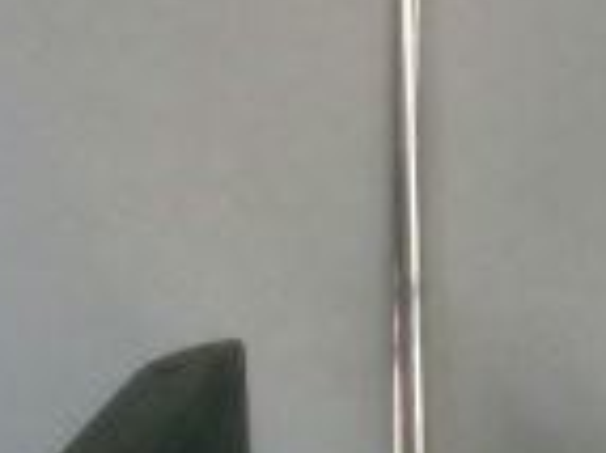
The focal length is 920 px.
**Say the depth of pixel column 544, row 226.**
5.6 in

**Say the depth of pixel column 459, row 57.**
6.0 in

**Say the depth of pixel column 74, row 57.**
6.4 in

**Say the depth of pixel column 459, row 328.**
5.6 in

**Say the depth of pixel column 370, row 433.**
5.5 in

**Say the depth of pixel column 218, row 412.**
3.6 in

